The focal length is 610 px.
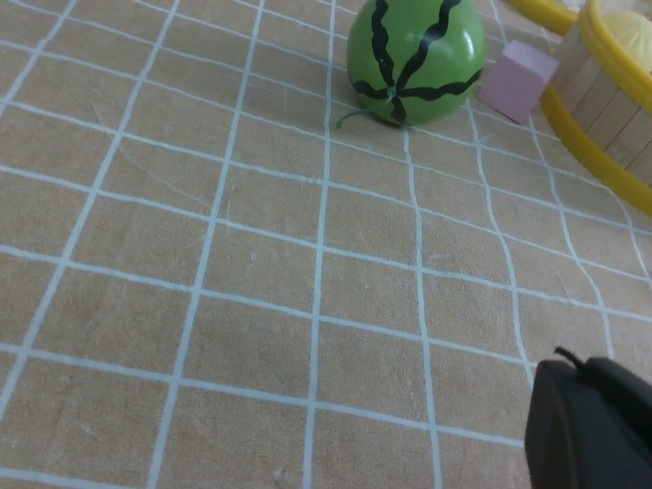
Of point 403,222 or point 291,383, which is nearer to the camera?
point 291,383

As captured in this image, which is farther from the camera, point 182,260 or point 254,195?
point 254,195

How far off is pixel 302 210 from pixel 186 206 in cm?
5.3

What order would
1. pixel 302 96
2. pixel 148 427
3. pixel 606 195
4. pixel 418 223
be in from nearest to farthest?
pixel 148 427
pixel 418 223
pixel 302 96
pixel 606 195

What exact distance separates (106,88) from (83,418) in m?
0.166

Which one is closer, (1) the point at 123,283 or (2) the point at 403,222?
(1) the point at 123,283

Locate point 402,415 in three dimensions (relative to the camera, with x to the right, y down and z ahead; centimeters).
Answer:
(2.8, 6.3, 22.4)

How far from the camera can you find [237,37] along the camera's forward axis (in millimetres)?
360

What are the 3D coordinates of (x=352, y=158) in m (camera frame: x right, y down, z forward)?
(0.014, -0.045, 0.318)

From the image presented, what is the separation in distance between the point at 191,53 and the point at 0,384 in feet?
0.681

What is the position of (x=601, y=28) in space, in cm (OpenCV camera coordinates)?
(17.5, -13.7, 39.0)

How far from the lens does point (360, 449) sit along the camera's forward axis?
21.0cm

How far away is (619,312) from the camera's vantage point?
12.04 inches

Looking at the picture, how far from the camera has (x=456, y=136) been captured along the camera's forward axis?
1.216ft

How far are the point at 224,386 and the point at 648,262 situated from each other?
260 mm

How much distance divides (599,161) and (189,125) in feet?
0.850

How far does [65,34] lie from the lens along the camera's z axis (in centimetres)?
30.7

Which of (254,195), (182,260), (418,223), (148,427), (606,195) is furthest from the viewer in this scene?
(606,195)

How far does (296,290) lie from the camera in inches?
9.75

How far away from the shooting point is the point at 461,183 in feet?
1.110

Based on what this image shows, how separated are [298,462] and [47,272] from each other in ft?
0.357

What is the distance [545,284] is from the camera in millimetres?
301

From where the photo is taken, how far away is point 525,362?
0.265 metres
